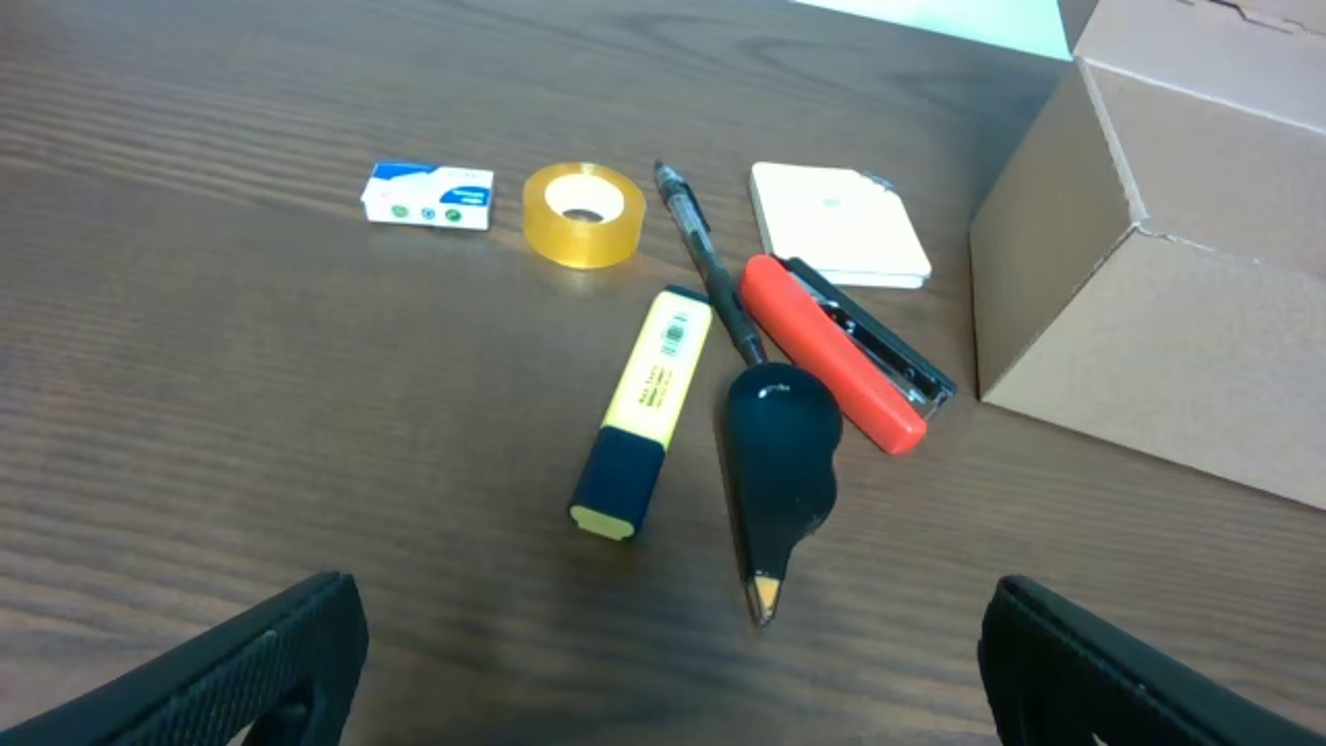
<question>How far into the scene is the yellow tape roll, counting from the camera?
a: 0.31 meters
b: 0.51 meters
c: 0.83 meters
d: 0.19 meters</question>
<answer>a: 0.31 meters</answer>
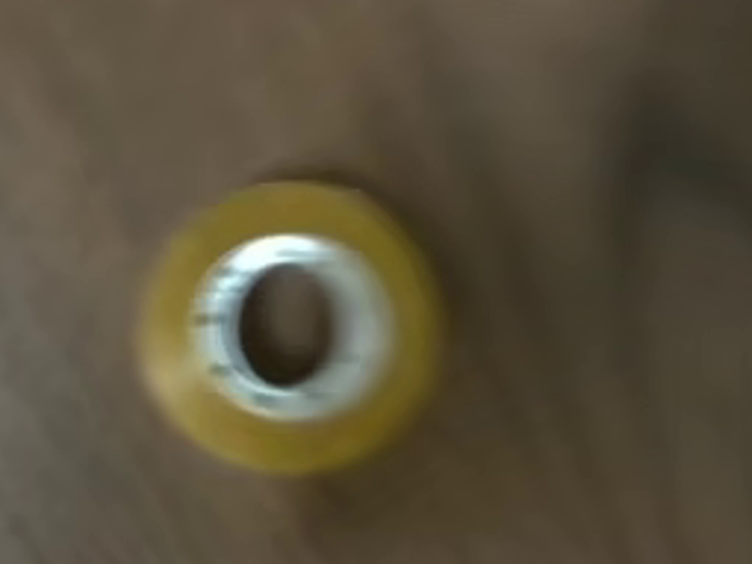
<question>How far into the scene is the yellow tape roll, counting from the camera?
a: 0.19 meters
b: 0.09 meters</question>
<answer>a: 0.19 meters</answer>
